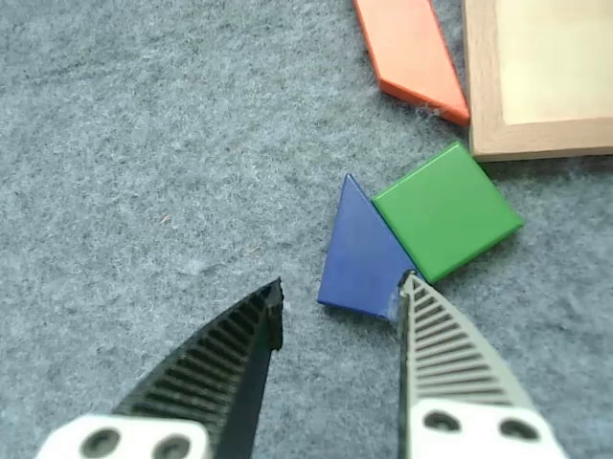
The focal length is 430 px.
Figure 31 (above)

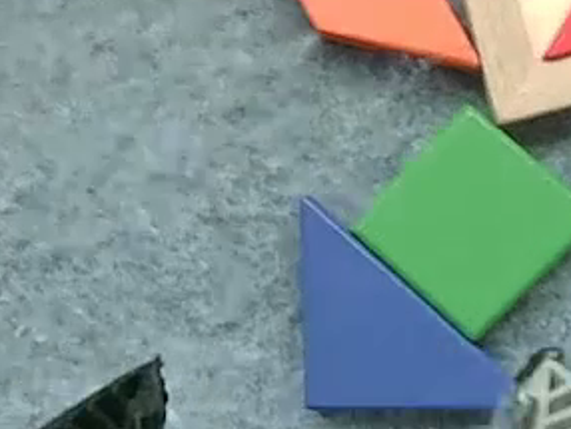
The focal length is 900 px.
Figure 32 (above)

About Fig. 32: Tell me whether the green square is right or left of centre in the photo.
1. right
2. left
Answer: 1
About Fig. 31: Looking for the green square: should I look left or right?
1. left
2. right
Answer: 2
